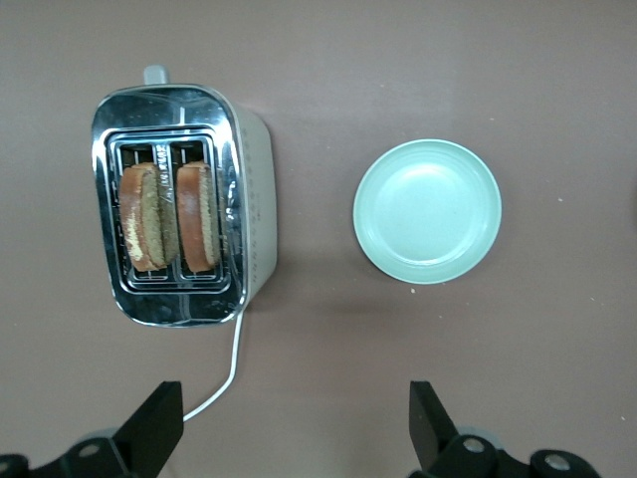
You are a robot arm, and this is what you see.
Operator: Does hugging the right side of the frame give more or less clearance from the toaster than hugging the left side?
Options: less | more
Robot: more
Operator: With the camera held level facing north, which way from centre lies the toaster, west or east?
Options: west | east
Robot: west
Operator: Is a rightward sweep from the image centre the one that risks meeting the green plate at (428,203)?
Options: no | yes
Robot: yes
